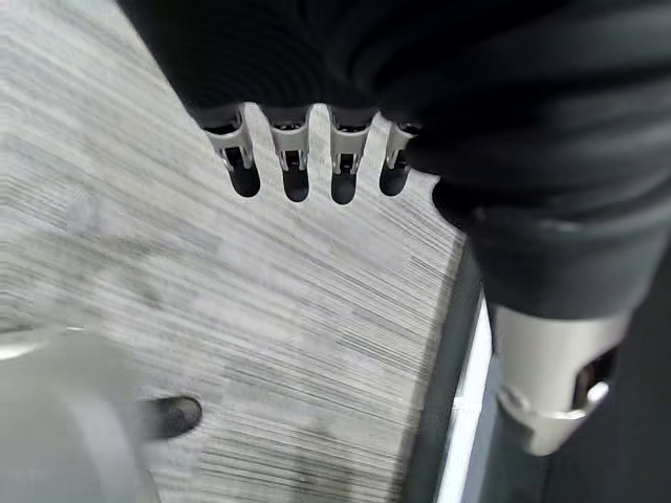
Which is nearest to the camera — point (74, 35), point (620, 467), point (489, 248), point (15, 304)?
point (489, 248)

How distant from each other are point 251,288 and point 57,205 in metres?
0.34

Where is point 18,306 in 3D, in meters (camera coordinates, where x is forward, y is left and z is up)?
(0.502, 0.496, -0.055)

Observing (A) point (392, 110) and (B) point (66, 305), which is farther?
(B) point (66, 305)

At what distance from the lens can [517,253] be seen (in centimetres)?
5.6

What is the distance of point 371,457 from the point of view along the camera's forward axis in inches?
29.32

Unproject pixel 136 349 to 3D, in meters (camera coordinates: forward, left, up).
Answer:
(0.566, 0.352, -0.135)

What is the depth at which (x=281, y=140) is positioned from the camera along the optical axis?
155mm

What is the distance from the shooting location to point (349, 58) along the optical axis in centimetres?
6.2

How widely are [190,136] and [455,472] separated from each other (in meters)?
0.84

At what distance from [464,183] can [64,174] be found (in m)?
0.70

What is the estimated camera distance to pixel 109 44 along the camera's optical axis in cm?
58.9

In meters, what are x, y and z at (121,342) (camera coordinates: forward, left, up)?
(0.557, 0.373, -0.121)

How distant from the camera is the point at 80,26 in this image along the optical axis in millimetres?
572

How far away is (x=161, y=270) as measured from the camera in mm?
593

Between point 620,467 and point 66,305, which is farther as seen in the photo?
point 620,467

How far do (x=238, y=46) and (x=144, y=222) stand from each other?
623 mm

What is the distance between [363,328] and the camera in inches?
30.07

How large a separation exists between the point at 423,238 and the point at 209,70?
835 millimetres

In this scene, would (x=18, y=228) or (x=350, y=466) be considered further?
(x=350, y=466)

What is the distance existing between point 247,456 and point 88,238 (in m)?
0.48

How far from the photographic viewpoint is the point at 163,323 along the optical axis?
0.59 meters

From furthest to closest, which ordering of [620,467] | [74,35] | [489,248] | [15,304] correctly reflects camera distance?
[620,467] → [74,35] → [15,304] → [489,248]
